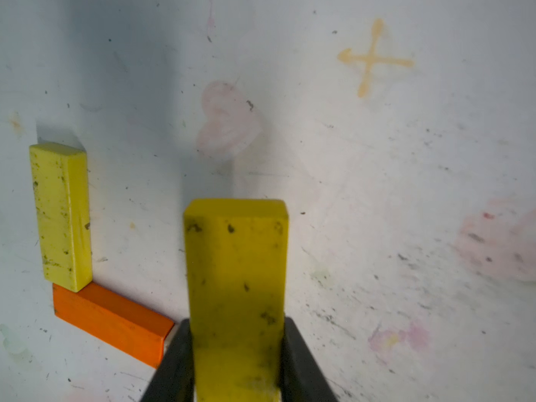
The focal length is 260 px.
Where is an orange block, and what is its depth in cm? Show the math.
Position in the image: (112, 320)
Endpoints: (98, 339), (120, 295)
Size in the image = sqrt((120 - 98)^2 + (339 - 295)^2) = 49 px
Physical size: about 3.3 cm
Depth = focal length * physical size / size in the image = 260 * 3.3 / 49 = 17.5 cm
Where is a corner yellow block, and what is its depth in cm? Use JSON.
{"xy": [62, 218], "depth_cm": 15.6}
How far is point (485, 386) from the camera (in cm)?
11.8
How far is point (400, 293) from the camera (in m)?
0.118
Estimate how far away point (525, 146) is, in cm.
9.2
